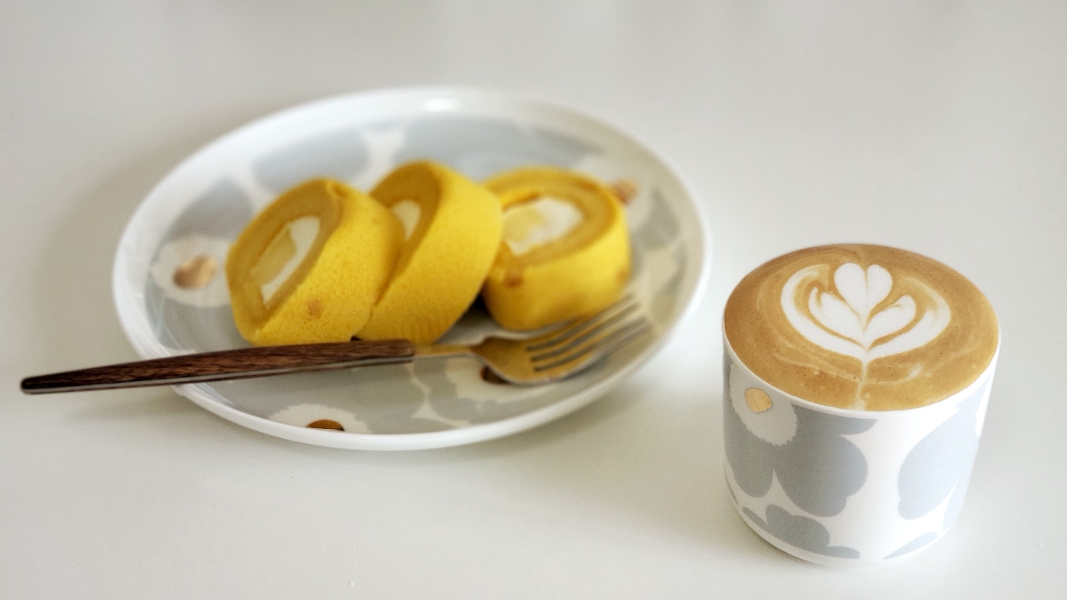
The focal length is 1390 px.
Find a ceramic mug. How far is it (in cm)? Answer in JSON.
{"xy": [846, 469], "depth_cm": 36.1}
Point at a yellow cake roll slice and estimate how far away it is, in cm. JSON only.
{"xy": [433, 251], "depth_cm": 45.9}
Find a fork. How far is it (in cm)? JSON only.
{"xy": [359, 354], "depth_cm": 42.9}
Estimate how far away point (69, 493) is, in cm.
42.9
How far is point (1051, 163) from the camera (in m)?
0.567
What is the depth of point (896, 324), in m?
0.368
